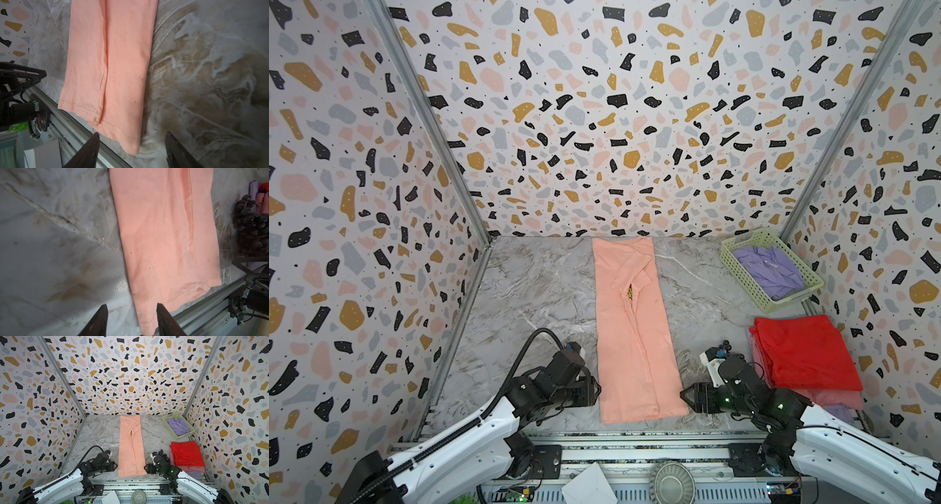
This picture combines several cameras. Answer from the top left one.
Tell me whether the jaws would still fall short of the peach t-shirt @ [111, 58] once pushed 73 mm along their axis. (yes/no) Yes
Horizontal and vertical move so the jaws point at the peach t-shirt @ [111, 58], in mm? Tell me briefly. 35 mm left and 50 mm up in the gripper frame.
